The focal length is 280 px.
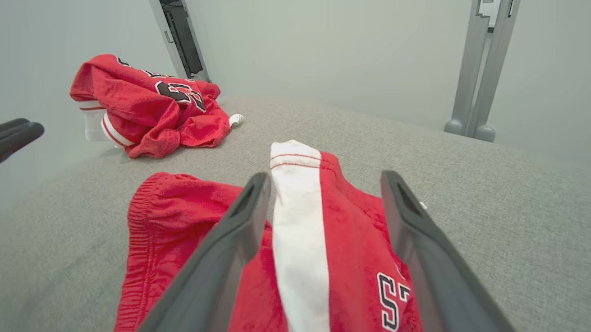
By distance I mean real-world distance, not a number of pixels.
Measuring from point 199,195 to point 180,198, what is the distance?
14 millimetres

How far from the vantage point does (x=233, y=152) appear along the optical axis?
0.384 meters

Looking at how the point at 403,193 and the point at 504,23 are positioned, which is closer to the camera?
the point at 403,193

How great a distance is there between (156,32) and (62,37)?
0.230 metres

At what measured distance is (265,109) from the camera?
508mm

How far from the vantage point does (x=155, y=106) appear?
1.330ft

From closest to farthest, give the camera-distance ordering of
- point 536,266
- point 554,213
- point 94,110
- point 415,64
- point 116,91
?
point 536,266 → point 554,213 → point 116,91 → point 94,110 → point 415,64

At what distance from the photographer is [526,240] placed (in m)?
0.211

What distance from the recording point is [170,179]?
0.711 ft

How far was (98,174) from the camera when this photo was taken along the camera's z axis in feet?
1.346

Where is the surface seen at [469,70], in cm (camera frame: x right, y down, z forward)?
(37.3, -20.5, 56.1)

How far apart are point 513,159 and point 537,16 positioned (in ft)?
1.129

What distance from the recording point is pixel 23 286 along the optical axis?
28.4cm

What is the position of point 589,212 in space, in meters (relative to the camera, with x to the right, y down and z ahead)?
(0.262, 0.042, 0.224)

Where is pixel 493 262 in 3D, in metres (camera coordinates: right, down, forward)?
(0.150, 0.074, 0.200)

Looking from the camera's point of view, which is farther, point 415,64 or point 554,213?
point 415,64

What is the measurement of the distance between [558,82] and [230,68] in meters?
0.980

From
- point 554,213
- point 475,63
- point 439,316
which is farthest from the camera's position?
point 475,63

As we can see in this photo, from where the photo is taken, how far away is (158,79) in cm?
42.1

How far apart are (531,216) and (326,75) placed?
0.663 m

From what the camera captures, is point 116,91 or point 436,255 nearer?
point 436,255

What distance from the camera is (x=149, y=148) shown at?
0.389 metres

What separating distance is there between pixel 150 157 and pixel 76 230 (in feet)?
0.426
